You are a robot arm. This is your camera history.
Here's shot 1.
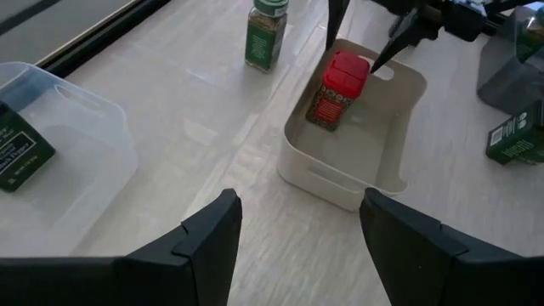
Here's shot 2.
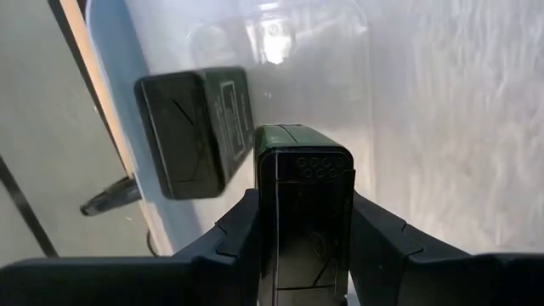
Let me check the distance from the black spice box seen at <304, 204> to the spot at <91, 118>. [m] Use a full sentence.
In the real scene, the black spice box seen at <304, 204> and the spot at <91, 118> are separated by 1.301 m, point to point.
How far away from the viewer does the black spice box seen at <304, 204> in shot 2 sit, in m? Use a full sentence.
The black spice box seen at <304, 204> in shot 2 has a depth from the camera of 0.087 m.
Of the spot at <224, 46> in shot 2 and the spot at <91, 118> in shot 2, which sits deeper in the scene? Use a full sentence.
From the camera's viewpoint, the farther of the spot at <224, 46> in shot 2 and the spot at <91, 118> in shot 2 is the spot at <91, 118> in shot 2.
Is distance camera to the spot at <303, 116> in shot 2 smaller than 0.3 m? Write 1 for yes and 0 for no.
1
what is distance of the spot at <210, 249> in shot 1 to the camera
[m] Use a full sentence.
Looking through the camera, the spot at <210, 249> in shot 1 is about 0.069 m away.
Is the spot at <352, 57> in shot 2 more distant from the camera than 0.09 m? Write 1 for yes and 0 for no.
1
